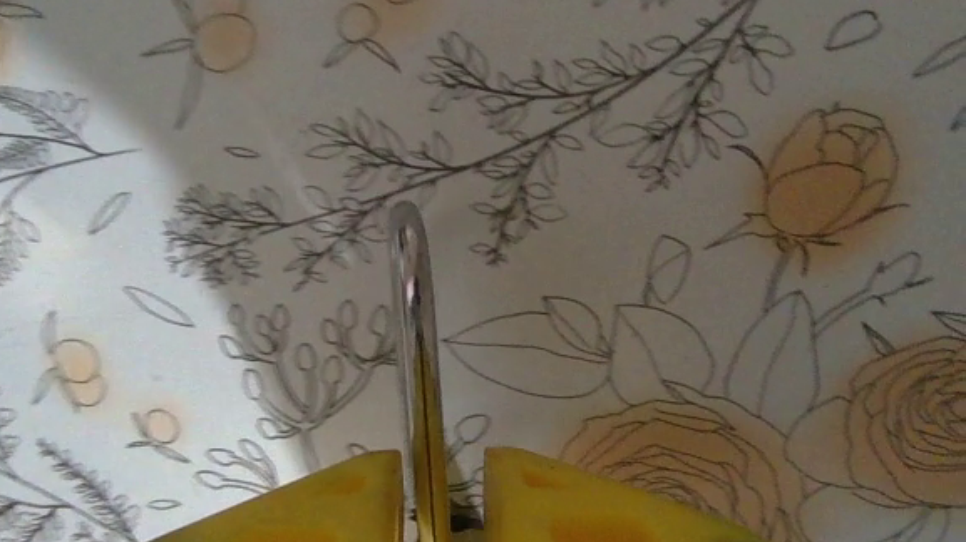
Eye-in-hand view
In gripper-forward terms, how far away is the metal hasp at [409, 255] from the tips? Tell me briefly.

The along-axis distance from the fingertips to the metal hasp at [409, 255] works out to 23mm.

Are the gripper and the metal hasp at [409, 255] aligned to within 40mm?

yep

